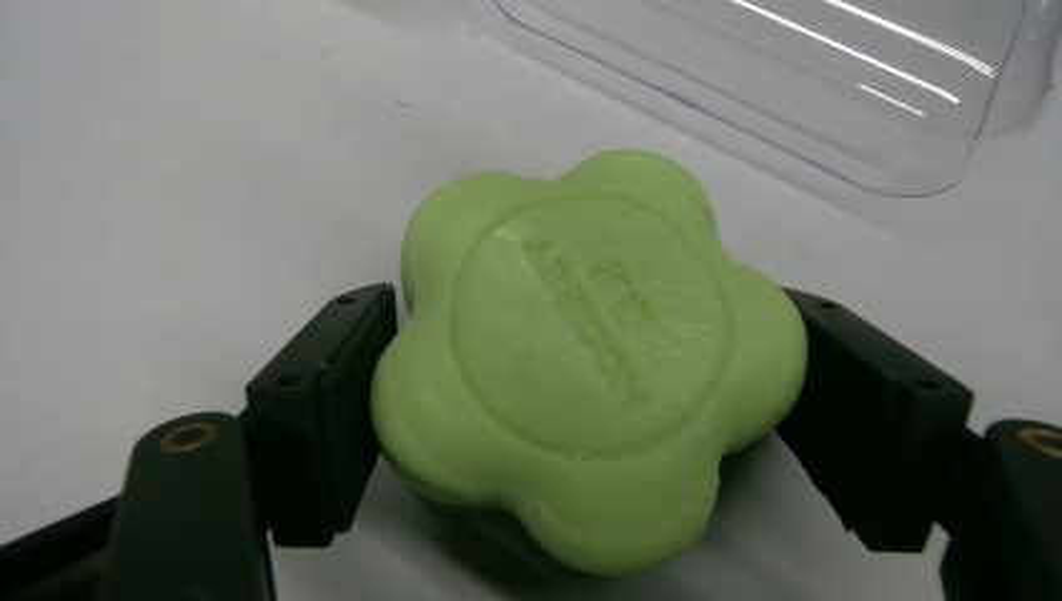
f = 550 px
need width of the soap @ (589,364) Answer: roughly 5.1 cm
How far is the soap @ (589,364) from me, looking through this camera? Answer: roughly 6.3 cm
